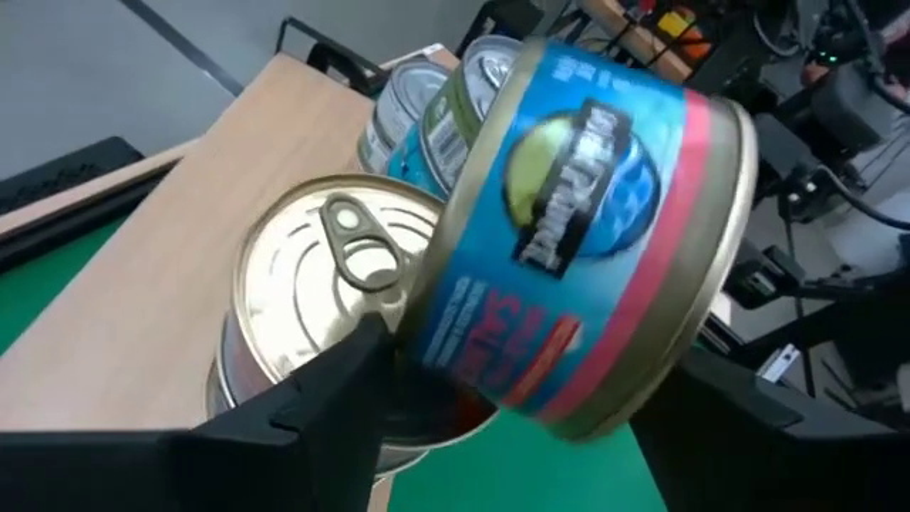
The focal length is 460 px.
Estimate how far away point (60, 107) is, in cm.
132.1
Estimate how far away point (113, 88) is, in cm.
143.5
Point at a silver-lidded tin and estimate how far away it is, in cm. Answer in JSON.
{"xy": [418, 77], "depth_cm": 32.6}
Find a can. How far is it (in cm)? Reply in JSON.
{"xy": [589, 233], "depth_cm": 7.8}
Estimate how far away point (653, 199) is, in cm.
7.8
